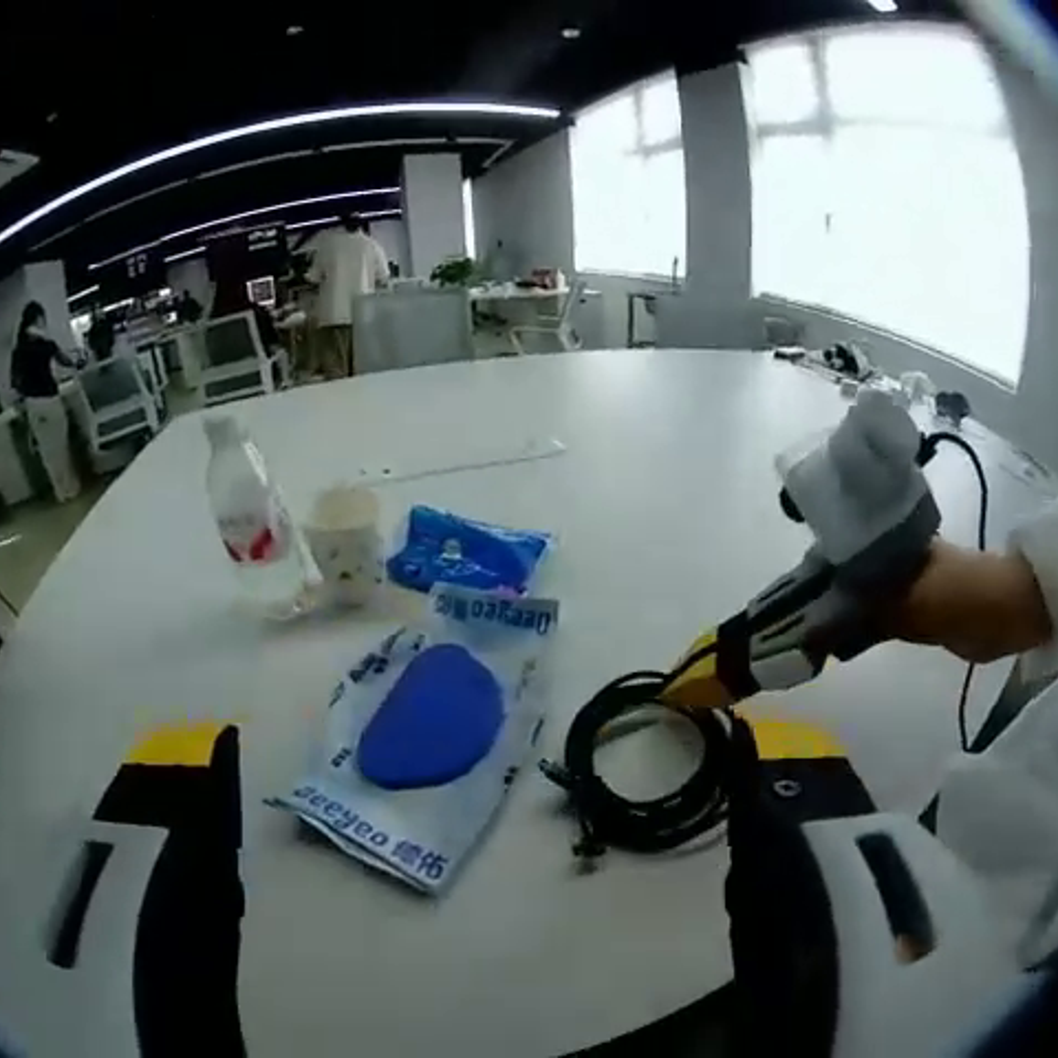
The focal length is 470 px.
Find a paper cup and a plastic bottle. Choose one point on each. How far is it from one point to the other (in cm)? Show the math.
Paper cup: at (344, 541), depth ≈ 33.0 cm
Plastic bottle: at (265, 549), depth ≈ 31.8 cm
Gap across the image ≈ 6.1 cm
Depth gap = 33.0 - 31.8 = 1.2 cm
Distance = √(gap across the image² + depth gap²) = √(6.1² + 1.2²) = 6.2 cm
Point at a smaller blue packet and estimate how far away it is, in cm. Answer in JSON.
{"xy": [448, 549], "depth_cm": 40.9}
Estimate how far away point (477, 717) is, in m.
0.265
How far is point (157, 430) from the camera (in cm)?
228.8
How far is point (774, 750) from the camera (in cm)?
8.1
